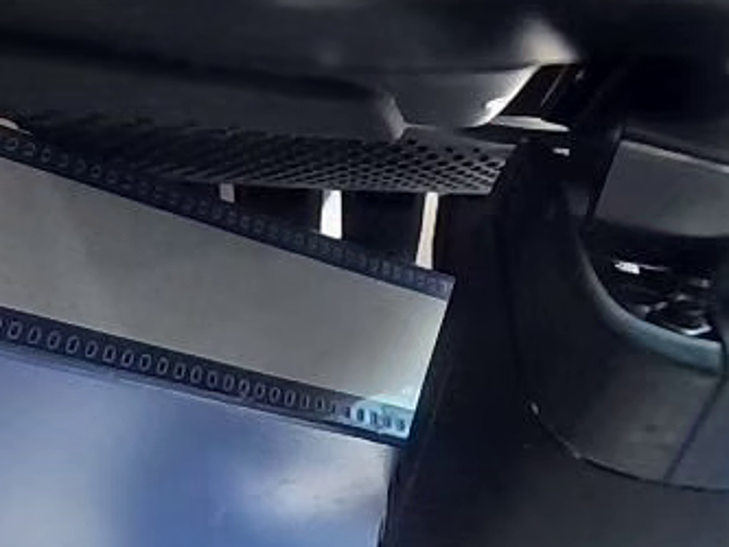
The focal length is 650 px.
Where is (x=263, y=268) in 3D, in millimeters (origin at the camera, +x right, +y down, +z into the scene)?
(-15, 0, 98)

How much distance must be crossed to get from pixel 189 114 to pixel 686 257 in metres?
0.046

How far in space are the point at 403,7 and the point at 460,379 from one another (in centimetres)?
3.0

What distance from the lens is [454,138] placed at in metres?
0.084

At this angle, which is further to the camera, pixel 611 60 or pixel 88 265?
pixel 88 265

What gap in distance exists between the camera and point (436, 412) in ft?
0.205

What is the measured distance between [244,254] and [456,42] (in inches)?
2.12

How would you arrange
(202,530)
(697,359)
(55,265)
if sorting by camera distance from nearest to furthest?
(697,359) → (55,265) → (202,530)

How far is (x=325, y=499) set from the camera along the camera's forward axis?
0.101 m

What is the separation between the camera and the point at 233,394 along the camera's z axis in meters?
0.090

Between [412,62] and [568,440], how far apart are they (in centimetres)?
3.2

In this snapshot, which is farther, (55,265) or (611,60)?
(55,265)

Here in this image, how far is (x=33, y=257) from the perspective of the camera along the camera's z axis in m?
0.093

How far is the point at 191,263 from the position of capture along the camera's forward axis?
0.097 m

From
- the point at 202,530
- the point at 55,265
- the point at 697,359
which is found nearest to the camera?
the point at 697,359

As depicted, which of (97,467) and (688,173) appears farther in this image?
(97,467)

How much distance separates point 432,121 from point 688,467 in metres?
0.038

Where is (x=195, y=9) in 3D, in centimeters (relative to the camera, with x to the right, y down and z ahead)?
(-1.2, -1.8, 5.0)

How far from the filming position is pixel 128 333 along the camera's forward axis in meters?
0.092

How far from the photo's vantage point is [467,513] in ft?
0.195

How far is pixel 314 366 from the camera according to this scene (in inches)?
3.60

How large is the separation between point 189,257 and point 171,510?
0.159ft

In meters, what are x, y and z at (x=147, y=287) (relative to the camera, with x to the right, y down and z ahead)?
(-0.031, 0.002, 0.095)
